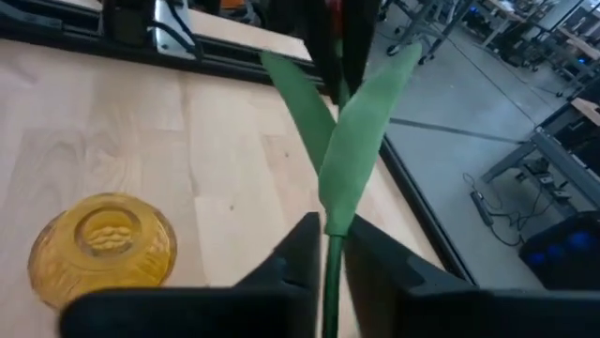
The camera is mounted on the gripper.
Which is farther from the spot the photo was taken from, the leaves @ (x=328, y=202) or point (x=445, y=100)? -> point (x=445, y=100)
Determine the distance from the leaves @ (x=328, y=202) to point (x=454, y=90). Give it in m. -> 4.07
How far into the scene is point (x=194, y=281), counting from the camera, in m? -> 0.25
